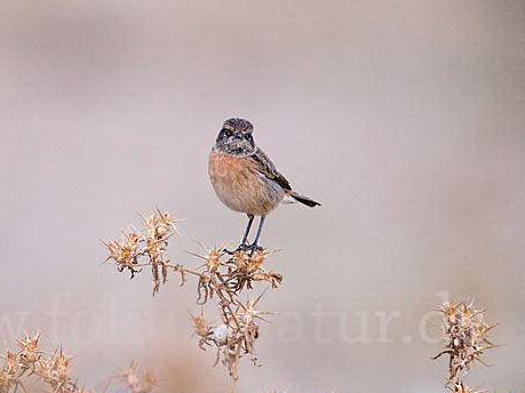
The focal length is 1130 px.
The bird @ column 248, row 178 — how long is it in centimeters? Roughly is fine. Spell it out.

twelve centimetres

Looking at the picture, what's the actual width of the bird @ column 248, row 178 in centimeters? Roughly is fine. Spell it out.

six centimetres

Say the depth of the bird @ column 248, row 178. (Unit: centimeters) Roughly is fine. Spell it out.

one hundred one centimetres

